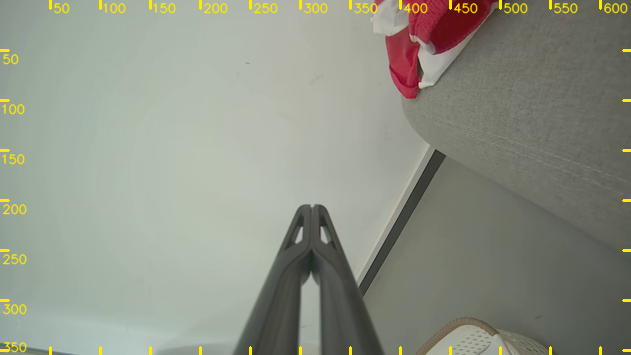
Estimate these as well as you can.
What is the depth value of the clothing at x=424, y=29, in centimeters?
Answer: Somewhere near 19.4 cm.
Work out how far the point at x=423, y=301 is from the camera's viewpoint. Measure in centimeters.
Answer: Close to 66.6 cm.
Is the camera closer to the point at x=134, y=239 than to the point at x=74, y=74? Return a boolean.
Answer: false
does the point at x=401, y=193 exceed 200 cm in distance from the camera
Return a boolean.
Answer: false
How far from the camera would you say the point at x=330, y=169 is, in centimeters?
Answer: 68.9 cm.
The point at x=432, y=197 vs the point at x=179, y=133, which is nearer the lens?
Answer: It looks like the point at x=179, y=133 is nearer.
